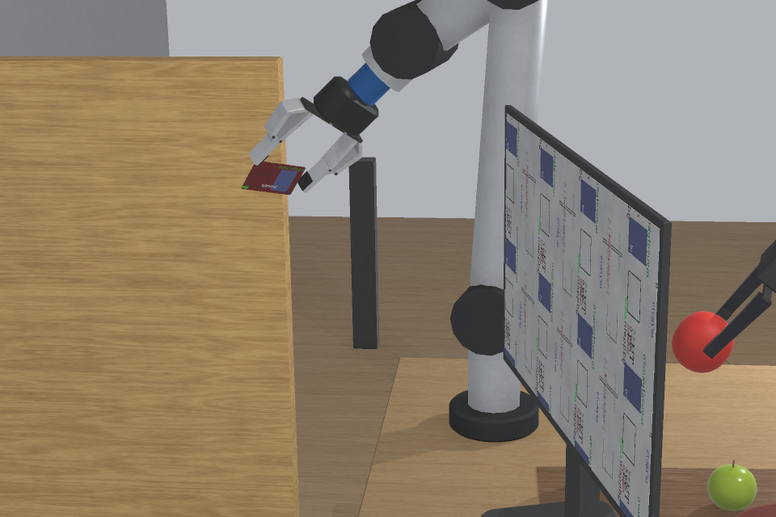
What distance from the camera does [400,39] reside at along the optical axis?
2.06 metres

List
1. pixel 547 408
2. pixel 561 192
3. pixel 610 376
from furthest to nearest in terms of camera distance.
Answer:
pixel 547 408 > pixel 561 192 > pixel 610 376

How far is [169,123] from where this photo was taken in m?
2.61

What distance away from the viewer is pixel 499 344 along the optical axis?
2094mm

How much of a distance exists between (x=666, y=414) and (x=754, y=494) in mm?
327

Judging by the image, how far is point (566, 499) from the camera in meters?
1.83

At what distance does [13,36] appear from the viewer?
5.89 metres

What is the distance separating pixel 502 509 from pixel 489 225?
0.40 meters

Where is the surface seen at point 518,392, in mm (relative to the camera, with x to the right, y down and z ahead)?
(187, 192, 2161)

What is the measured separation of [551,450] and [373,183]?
2796mm

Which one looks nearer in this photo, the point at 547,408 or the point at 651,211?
the point at 651,211

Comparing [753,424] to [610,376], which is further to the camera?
[753,424]

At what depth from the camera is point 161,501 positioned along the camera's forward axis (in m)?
2.84

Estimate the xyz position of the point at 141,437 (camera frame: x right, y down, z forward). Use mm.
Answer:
(-457, 332, 2800)

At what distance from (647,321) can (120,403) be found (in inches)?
59.95

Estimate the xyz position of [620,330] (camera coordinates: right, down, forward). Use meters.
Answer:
(0.240, 0.075, 1.556)

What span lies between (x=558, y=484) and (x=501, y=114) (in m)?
0.50

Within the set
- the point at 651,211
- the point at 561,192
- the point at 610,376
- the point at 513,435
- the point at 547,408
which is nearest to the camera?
the point at 651,211

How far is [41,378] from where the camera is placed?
278.5 centimetres

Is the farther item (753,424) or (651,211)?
(753,424)

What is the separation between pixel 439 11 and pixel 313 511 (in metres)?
2.12

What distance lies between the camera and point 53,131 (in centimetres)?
263.9

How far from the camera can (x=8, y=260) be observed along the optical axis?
8.928 ft
